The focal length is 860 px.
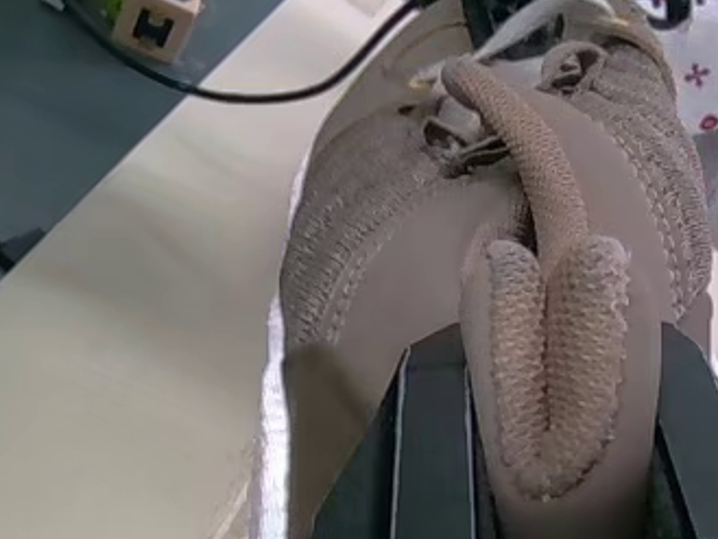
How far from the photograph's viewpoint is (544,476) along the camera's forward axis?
0.07 meters

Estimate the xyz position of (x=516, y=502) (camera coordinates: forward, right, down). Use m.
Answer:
(0.066, 0.012, 0.019)

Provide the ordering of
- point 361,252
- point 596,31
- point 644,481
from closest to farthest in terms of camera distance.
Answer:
point 644,481
point 361,252
point 596,31

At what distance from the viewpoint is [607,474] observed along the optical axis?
2.55 inches

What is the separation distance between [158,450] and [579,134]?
35.5cm

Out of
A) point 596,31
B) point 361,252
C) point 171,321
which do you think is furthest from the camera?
point 171,321

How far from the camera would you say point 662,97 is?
15.9 cm

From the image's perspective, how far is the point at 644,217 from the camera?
0.10 metres

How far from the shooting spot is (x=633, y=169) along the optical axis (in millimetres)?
112

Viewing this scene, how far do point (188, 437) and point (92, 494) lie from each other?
0.06 meters

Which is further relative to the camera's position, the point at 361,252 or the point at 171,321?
the point at 171,321

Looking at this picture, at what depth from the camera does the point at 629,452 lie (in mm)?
65

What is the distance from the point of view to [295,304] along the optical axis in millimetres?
129

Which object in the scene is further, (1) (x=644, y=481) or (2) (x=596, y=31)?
(2) (x=596, y=31)

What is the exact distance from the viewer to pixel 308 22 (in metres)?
0.67

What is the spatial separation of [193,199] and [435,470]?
18.67 inches

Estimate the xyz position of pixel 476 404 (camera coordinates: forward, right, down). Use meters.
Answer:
(0.071, 0.010, 0.011)

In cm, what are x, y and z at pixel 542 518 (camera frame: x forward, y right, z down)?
(6.5, 1.4, 2.0)

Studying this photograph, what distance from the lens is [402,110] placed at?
0.16 m

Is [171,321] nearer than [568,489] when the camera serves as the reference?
No

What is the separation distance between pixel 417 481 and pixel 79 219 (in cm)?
44.6

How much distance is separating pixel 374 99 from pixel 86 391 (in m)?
0.29

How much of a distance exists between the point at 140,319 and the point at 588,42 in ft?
1.11
